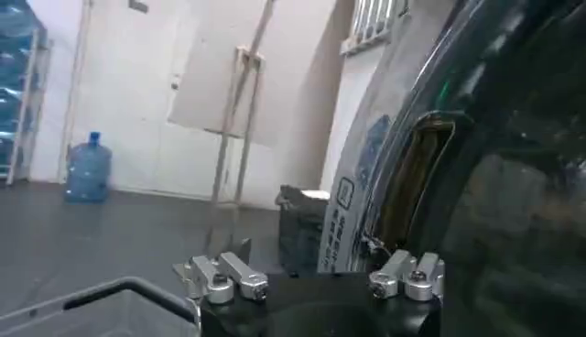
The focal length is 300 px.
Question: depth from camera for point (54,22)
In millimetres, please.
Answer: 1939

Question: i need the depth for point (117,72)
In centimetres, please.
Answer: 214.0

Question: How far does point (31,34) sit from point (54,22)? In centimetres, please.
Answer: 19.3

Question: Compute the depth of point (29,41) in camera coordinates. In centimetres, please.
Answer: 181.3

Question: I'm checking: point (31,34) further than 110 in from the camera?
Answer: No

